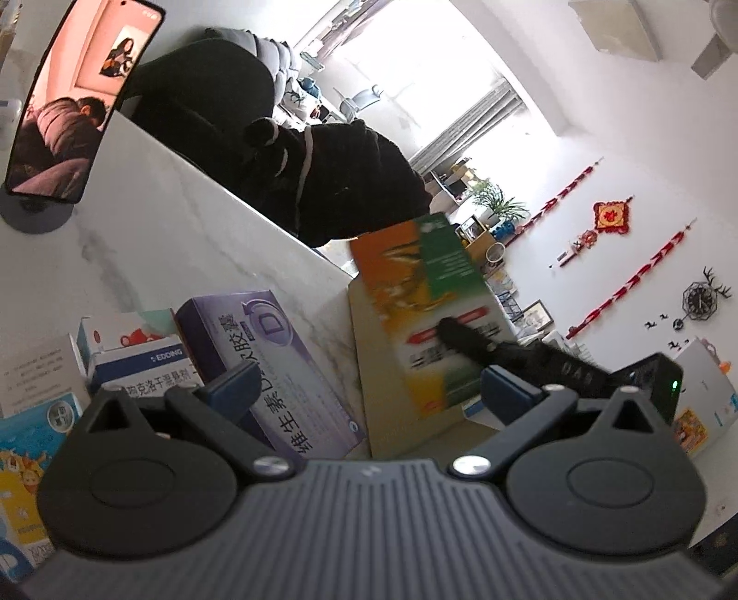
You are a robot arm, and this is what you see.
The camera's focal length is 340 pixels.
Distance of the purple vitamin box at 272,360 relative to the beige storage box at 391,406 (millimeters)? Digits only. 154
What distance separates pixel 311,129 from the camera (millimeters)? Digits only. 875
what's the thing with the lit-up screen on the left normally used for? it's a phone, used for calls, messages and watching videos.
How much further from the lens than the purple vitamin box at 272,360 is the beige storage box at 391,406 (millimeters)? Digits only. 107
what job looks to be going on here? sorting or packing small boxes
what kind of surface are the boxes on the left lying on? a white marble-look tabletop
